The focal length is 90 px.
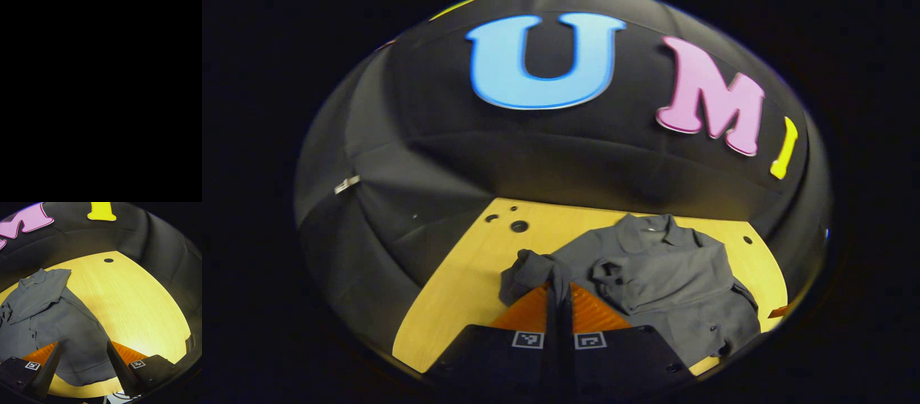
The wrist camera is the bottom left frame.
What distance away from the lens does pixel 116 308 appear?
279 millimetres

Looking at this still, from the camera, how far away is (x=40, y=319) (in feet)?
0.841

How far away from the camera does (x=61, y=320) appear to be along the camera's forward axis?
9.93 inches

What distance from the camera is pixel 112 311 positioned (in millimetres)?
272

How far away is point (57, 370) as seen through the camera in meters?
0.149

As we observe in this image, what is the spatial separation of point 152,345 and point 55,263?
651mm

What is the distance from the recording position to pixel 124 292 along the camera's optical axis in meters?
0.313

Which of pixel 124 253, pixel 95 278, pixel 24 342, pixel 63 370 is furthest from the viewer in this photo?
pixel 124 253

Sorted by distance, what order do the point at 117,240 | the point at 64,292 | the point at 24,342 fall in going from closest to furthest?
the point at 24,342 → the point at 64,292 → the point at 117,240

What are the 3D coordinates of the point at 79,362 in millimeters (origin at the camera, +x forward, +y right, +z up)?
(173, -43, -166)

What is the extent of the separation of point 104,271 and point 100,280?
0.253ft

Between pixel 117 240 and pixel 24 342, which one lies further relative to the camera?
pixel 117 240

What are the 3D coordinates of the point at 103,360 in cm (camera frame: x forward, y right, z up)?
(17.9, 1.5, -15.9)

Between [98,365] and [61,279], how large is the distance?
0.376 metres

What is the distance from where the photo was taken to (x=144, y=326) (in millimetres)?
235

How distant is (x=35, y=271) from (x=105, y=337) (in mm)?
582

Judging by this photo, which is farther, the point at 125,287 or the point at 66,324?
the point at 125,287

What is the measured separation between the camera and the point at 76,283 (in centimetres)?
36.3

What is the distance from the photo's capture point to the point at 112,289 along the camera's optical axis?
1.075ft

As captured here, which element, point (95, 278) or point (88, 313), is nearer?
point (88, 313)

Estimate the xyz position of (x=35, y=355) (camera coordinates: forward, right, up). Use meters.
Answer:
(0.073, -0.079, -0.078)

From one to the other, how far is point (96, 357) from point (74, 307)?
185 millimetres
